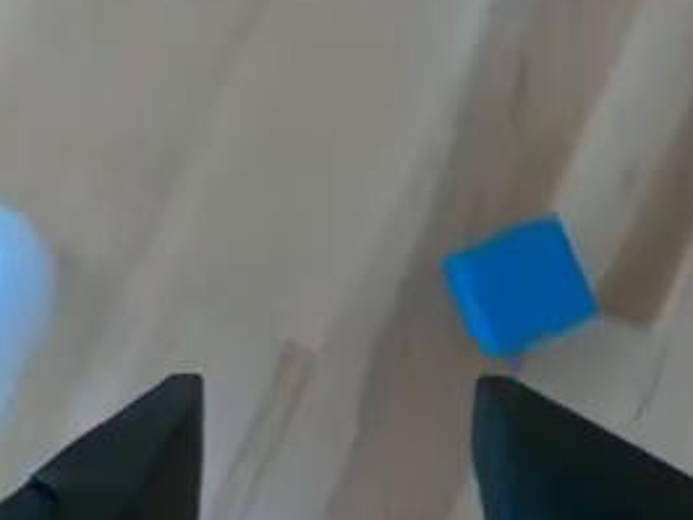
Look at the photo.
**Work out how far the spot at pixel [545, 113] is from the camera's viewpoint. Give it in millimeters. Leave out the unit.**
272

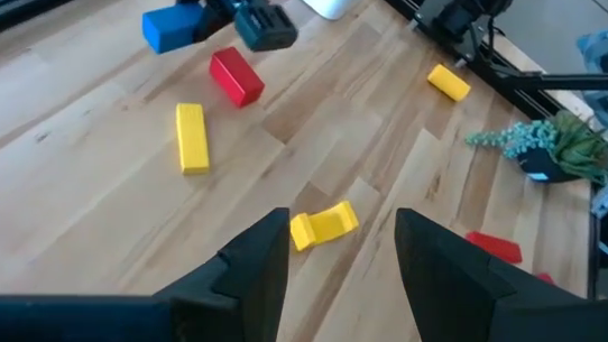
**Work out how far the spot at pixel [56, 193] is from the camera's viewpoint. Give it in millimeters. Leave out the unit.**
308

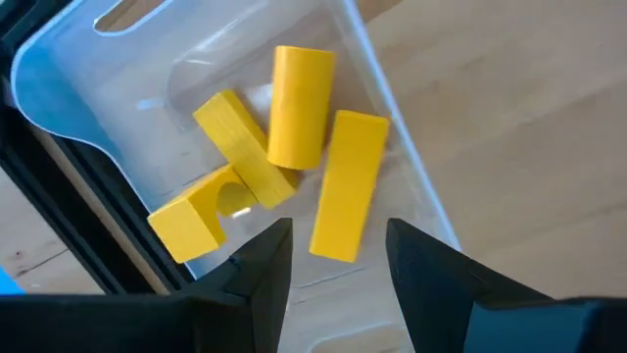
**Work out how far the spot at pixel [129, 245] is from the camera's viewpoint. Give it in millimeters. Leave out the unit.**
251

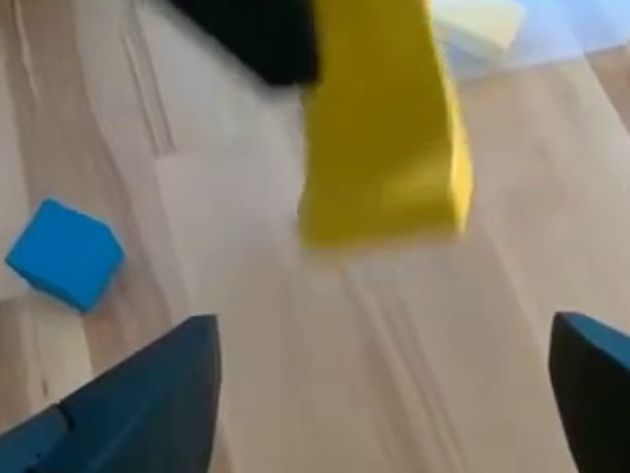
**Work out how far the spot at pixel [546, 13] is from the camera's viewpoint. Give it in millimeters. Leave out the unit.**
310

